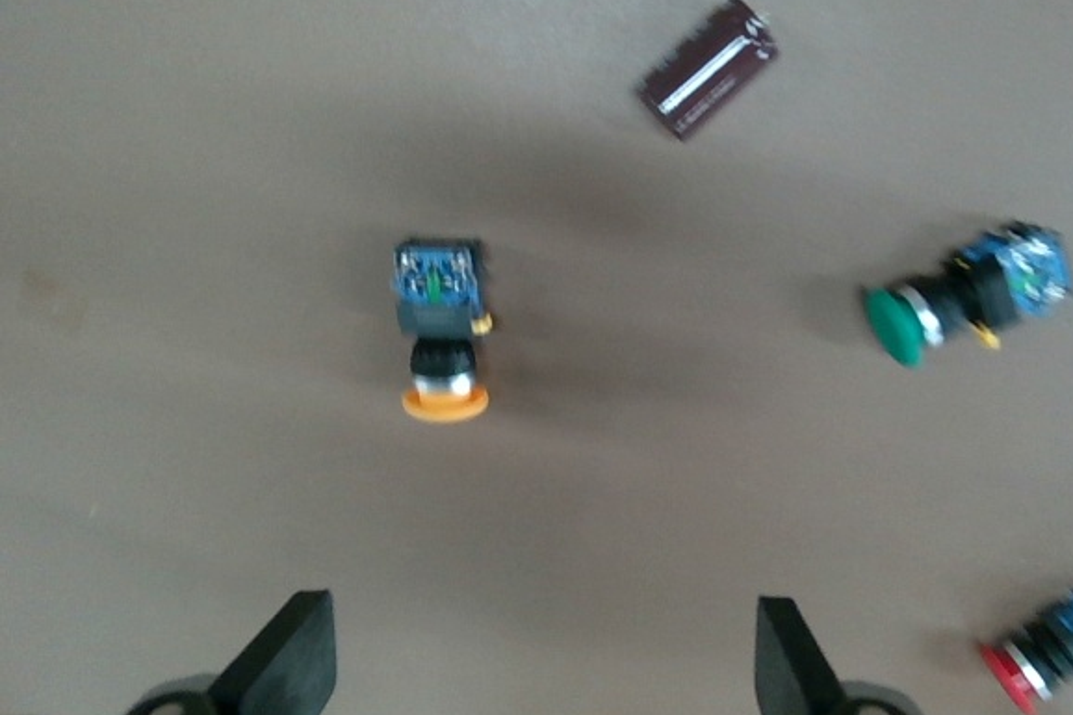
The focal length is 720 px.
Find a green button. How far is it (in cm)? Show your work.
Pixel: (958, 296)
Edges: (951, 255), (994, 346)
Size in pixels = √((994 − 951)² + (346 − 255)²) = 101 px
Actual size ≈ 4.5 cm
Distance = focal length × actual size / size in pixels = 720 × 4.5 / 101 = 32.1 cm
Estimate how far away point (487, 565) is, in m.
0.39
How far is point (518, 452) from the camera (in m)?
0.37
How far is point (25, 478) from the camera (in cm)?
37.1
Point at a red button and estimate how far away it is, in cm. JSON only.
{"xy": [1068, 641], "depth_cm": 37.9}
